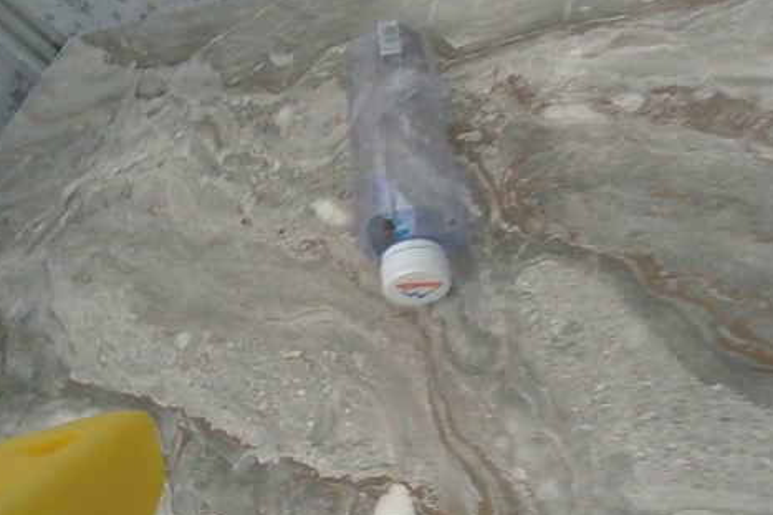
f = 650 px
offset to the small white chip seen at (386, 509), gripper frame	left 3.6 cm, then down 17.0 cm, then forward 12.4 cm
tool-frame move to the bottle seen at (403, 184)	left 3.3 cm, then down 6.6 cm, then forward 23.3 cm
